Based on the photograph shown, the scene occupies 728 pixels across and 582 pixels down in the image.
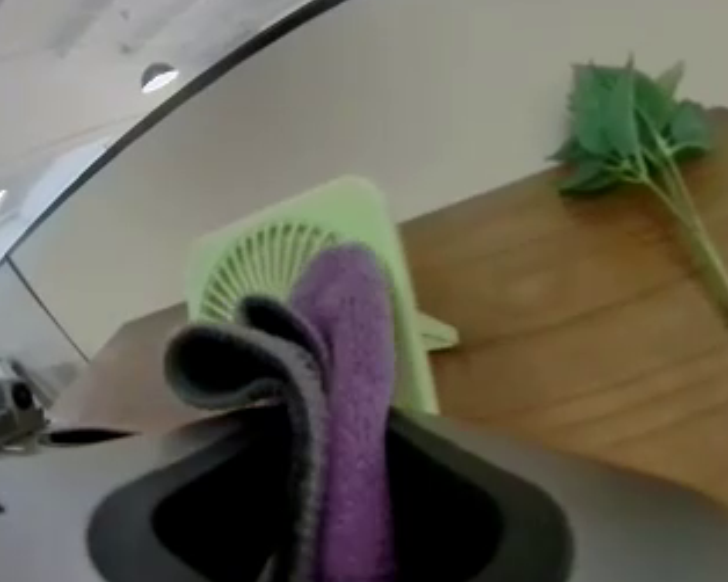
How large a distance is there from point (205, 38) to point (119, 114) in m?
1.717

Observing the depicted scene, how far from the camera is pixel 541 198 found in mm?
316

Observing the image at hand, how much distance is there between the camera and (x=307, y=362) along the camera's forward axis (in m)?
0.098

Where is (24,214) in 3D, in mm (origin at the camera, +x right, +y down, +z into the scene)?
(-5295, -985, 3984)

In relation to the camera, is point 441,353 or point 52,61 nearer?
point 441,353

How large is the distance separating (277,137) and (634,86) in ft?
1.181

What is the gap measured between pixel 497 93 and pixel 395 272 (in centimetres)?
28.8

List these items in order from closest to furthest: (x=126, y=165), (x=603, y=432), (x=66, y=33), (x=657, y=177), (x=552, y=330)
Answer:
(x=603, y=432)
(x=552, y=330)
(x=657, y=177)
(x=126, y=165)
(x=66, y=33)

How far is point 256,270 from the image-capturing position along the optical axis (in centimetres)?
16.7

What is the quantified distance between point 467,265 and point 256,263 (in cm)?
18.9

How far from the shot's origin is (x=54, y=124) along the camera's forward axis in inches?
119.87

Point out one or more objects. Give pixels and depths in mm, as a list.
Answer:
- cloth [339,379]: 100 mm
- fan [270,251]: 163 mm

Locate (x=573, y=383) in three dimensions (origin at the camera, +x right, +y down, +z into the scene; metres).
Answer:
(0.109, 0.051, 0.170)

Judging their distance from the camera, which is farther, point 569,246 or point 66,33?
point 66,33

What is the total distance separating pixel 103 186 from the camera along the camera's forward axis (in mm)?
446

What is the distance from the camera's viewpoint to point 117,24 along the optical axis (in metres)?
2.969

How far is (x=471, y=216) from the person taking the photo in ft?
1.151

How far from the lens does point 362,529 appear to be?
8.8 cm
